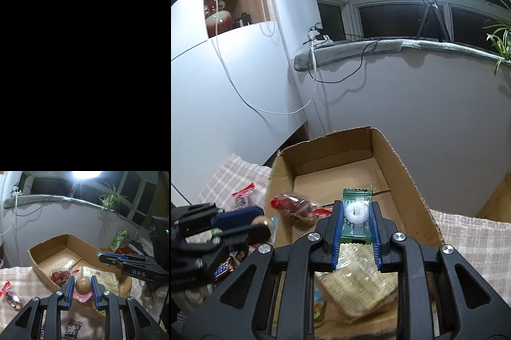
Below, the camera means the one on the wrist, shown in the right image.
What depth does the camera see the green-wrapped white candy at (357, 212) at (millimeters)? About 115 millimeters.
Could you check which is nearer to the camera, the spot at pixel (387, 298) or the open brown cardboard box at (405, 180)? The spot at pixel (387, 298).
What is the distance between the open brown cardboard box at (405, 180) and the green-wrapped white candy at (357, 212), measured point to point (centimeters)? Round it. About 9 centimeters.
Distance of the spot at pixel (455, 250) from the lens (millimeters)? About 58 millimeters.
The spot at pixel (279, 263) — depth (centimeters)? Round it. About 7 centimeters.
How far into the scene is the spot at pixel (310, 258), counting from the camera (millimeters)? About 67 millimeters.
